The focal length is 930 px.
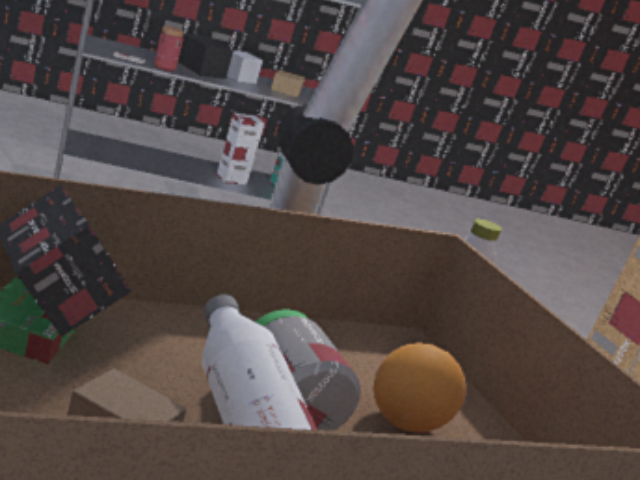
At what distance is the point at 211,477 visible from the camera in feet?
1.83

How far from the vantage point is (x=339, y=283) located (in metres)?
1.03

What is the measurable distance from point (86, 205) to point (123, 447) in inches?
15.70

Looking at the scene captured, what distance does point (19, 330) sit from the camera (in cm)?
76.0

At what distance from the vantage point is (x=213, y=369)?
0.72 metres

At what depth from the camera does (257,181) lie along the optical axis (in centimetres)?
287.0

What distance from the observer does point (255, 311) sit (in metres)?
1.00

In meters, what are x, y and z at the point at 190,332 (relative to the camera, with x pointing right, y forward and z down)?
(-0.126, 0.911, 0.090)

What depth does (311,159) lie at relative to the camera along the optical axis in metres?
1.03

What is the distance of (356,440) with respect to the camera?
591mm

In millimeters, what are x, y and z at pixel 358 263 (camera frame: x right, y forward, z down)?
(41, 1027, 25)

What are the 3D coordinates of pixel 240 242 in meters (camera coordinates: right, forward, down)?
(-0.080, 0.959, 0.002)

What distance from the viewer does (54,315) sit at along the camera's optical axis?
0.73 metres
